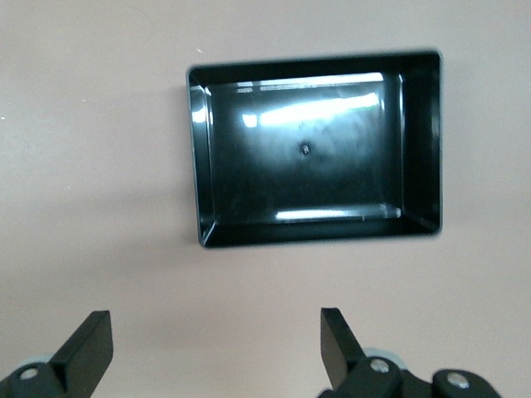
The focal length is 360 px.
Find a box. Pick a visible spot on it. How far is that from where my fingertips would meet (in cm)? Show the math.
Where the fingertips would meet: at (216, 315), depth ≈ 16.4 cm
Box: at (316, 148), depth ≈ 55.5 cm
Forward = object depth - fingertip depth = 55.5 - 16.4 = 39.1 cm
Right of the fingertips ≈ 13.1 cm
Down from the fingertips ≈ -12.0 cm
Total distance = √(forward² + right² + down²) = √(39.1² + 13.1² + (-12.0)²) = 42.9 cm
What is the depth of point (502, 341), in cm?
57.8
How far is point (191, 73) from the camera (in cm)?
47.7
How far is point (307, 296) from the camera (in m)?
0.58
